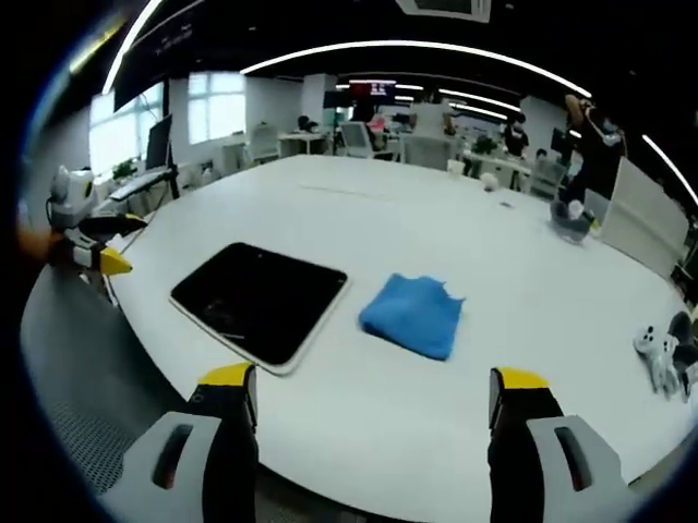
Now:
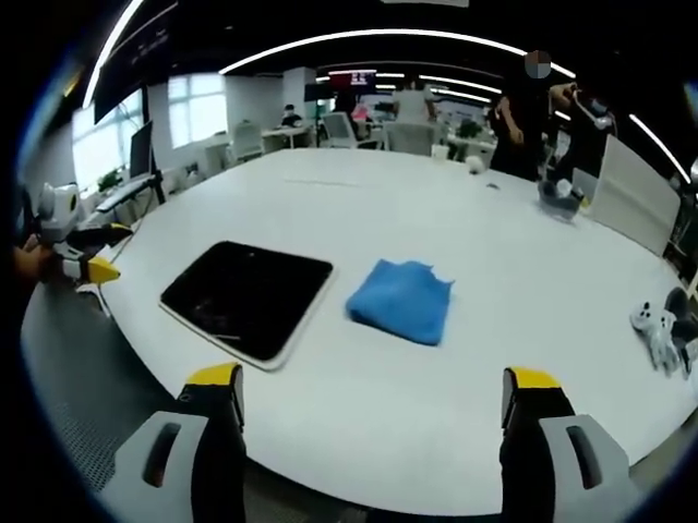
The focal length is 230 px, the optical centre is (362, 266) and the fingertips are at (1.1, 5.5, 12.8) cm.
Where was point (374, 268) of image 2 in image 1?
[388, 281]
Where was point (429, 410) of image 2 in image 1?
[433, 422]
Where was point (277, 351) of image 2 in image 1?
[289, 356]
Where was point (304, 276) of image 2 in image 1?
[319, 284]
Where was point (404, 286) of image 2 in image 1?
[417, 301]
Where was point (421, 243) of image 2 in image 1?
[434, 259]
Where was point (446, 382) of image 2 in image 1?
[452, 397]
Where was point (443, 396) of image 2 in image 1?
[448, 409]
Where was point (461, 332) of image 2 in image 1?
[470, 348]
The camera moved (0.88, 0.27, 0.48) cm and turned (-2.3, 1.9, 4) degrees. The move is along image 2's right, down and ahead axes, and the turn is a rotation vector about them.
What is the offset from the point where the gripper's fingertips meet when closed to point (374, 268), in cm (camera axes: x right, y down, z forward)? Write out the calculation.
In image 1: (388, 281)
Lens distortion: small
Without the rotation = (388, 281) rotated by (2.3, -1.9, -4) degrees = (381, 270)
Disparity in x = 381 - 374 = 7 px, too small to triangulate
Depth by eye ≈ 28.8 cm
Right of the camera = (x - centre x) * depth / focal length = (374 - 362) * 28.8 / 230 = 1.5 cm
Down from the camera = (y - centre y) * depth / focal length = (268 - 266) * 28.8 / 230 = 0.3 cm
From the fingertips = (right, down, depth) - fingertips = (1.5, 0.3, 28.8) - (1.1, 5.5, 12.8) = (0.4, -5.2, 16.0) cm
Between the fingers? no
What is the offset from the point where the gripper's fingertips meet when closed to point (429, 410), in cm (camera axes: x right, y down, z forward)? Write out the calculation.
In image 1: (433, 422)
Lens distortion: too large to triangulate
Depth by eye ≈ 15.6 cm
Right of the camera ≈ 5.5 cm
Down from the camera ≈ 11.8 cm
From the fingertips = (right, down, depth) - fingertips = (5.5, 11.8, 15.6) - (1.1, 5.5, 12.8) = (4.4, 6.3, 2.8) cm
Between the fingers? no
